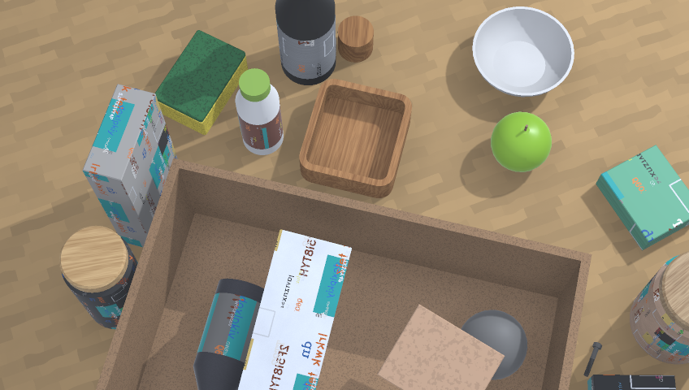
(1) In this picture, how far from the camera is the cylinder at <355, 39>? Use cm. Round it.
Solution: 119 cm
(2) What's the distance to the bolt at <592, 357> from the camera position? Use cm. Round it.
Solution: 109 cm
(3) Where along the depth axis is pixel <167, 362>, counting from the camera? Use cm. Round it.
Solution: 109 cm
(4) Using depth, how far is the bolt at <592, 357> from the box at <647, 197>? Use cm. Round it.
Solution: 18 cm
